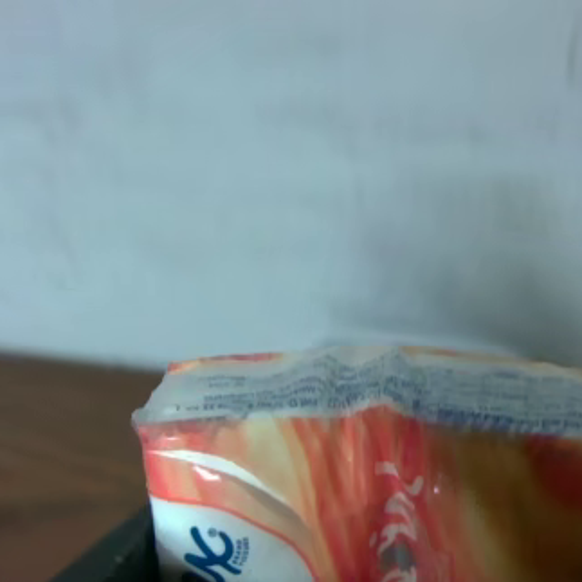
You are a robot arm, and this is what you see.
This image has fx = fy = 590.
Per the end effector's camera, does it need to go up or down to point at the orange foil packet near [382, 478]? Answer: Up
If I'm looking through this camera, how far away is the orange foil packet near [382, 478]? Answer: Approximately 0.071 m
